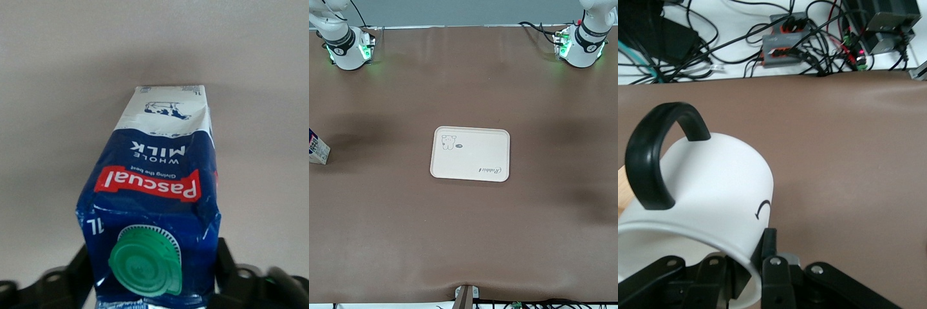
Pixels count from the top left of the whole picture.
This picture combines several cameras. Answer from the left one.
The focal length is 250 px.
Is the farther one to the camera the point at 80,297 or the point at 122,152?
the point at 122,152

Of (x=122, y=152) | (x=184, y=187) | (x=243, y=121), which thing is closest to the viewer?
(x=184, y=187)

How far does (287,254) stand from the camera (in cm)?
37.4

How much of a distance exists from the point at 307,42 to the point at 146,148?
0.671 feet

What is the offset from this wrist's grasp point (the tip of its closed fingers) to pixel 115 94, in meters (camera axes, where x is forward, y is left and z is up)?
(0.117, 0.044, 0.127)

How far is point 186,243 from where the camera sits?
110 mm

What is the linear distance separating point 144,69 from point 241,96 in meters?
0.11

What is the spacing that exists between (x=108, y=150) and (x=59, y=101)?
0.16 metres

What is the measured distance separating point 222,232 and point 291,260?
132 millimetres

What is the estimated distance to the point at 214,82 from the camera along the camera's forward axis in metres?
0.26

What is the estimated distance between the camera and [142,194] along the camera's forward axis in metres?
0.12

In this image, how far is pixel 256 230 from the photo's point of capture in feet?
1.17

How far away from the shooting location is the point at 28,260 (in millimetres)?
427

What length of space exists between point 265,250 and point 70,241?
1.001ft

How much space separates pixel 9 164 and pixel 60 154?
0.07 meters

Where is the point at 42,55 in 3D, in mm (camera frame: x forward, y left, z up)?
(269, 117, 104)

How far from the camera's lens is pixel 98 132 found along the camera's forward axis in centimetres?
30.4

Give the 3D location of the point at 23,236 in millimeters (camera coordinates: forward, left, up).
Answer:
(400, 203, -127)

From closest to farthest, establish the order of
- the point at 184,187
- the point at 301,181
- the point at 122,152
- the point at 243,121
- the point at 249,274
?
the point at 249,274
the point at 184,187
the point at 122,152
the point at 243,121
the point at 301,181

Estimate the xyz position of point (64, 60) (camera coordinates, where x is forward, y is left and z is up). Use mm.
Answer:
(269, 94, 99)

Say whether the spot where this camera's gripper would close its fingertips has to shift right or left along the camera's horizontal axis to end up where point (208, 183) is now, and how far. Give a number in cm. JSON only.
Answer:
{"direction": "right", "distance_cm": 2.7}

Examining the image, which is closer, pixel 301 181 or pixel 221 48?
pixel 221 48

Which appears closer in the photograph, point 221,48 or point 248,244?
point 221,48

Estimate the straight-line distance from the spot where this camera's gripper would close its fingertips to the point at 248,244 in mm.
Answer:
264

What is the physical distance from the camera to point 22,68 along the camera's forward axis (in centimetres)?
27.8

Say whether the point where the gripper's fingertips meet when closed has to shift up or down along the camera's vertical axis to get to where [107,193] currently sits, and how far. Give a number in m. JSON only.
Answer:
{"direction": "up", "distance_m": 0.041}

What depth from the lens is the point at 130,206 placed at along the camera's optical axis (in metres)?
0.12
